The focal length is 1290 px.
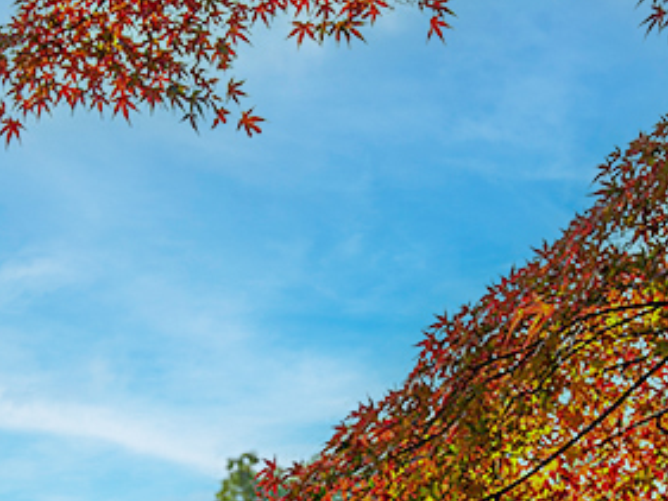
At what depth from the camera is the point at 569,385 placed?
12.9 ft

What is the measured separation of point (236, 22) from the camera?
19.4ft

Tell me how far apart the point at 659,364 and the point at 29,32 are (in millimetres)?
3129

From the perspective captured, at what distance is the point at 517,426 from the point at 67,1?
305 cm

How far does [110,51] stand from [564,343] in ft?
9.24

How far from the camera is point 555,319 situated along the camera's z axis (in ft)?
12.4

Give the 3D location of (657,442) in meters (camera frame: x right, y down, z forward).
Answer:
(1.10, 0.66, 4.54)

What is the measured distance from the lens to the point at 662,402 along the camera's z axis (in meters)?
4.45

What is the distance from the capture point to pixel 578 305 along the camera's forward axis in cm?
377

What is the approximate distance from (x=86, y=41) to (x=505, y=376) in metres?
2.87

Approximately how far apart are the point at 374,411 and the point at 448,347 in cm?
30

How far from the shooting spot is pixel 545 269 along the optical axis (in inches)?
156

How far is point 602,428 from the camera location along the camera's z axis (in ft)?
14.2

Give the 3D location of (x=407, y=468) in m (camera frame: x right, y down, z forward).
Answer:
(0.22, 0.65, 3.88)

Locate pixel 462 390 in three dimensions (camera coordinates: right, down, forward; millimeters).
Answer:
(371, 411, 3822)

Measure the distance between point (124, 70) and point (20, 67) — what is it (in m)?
0.46

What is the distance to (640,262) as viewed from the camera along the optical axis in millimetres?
3782

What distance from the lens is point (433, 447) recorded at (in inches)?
151
